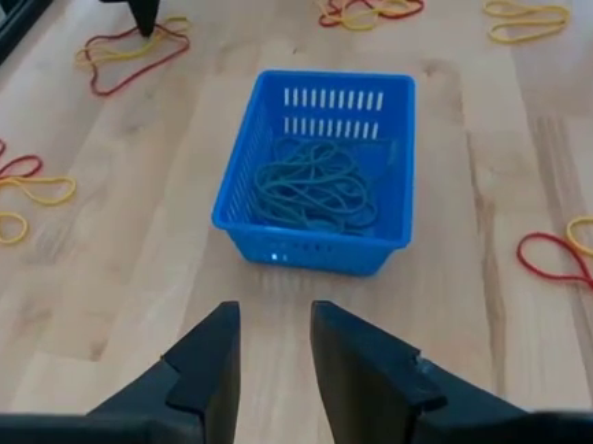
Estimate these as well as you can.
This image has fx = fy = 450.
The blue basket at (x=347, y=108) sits 27.5 cm from the gripper's fingertips.
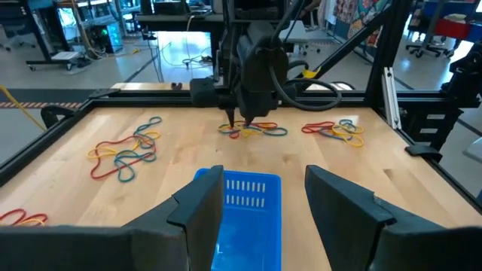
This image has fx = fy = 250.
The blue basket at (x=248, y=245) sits 21.9 cm from the gripper's fingertips.
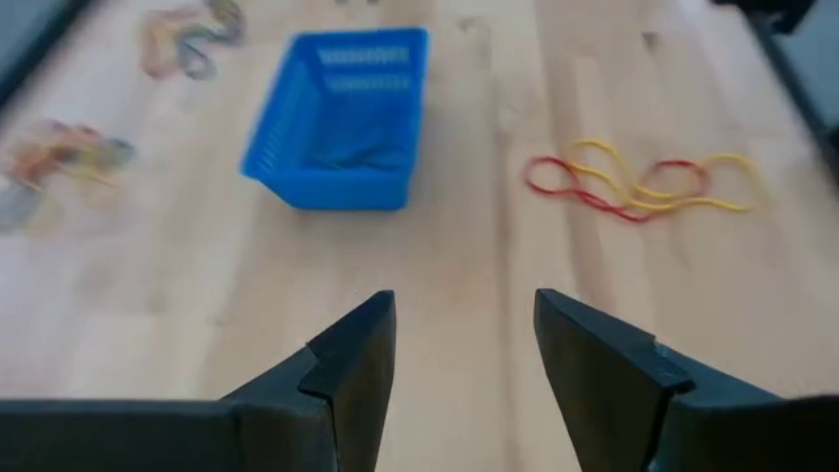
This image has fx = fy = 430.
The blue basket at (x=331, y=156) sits 26.8 cm from the gripper's fingertips.
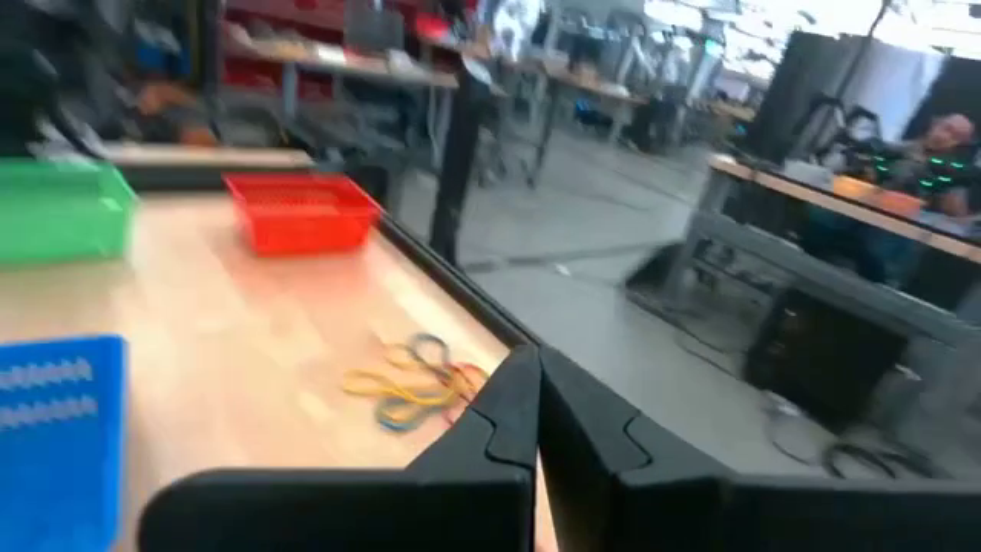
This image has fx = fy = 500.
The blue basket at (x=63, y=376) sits 31.2 cm from the gripper's fingertips.
